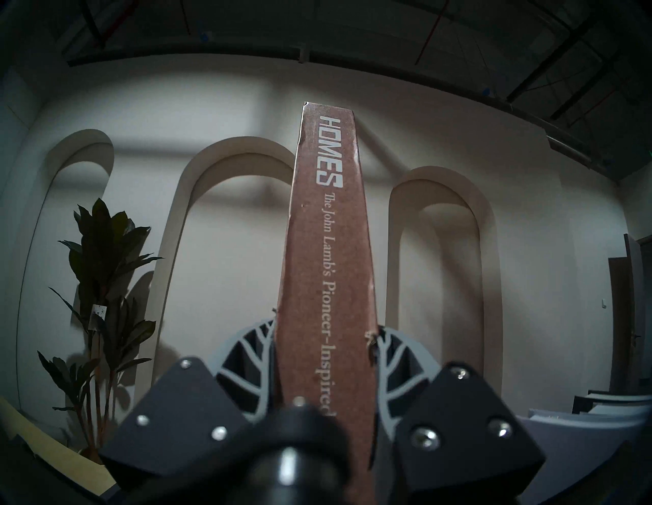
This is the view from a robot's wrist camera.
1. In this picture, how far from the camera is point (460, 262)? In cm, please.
That's 170.4 cm.
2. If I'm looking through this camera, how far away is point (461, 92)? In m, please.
The camera is 1.897 m from point (461, 92).
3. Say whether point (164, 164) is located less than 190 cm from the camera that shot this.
yes
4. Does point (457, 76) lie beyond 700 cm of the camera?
no
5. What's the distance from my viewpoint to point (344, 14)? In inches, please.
Roughly 107.3 in.
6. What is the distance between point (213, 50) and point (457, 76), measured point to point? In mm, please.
Close to 3509 mm.
